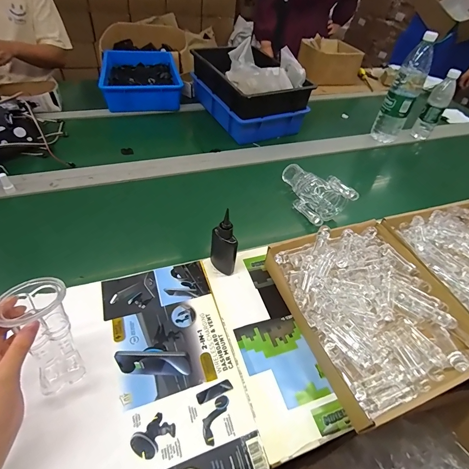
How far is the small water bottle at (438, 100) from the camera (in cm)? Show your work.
Edges: (456, 69), (416, 140)
Actual size ≈ 28.0 cm
Size in the image = √((456 - 416)² + (140 - 69)²) = 81 px
Focal length ≈ 300 px
Distance from the camera = focal length × actual size / size in the image = 300 × 28.0 / 81 = 103.7 cm
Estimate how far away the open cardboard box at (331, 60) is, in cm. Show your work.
Edges: (297, 57), (363, 56)
Actual size ≈ 31.6 cm
Size in the image = √((363 - 297)² + (57 - 56)²) = 66 px
Distance from the camera = focal length × actual size / size in the image = 300 × 31.6 / 66 = 143.6 cm
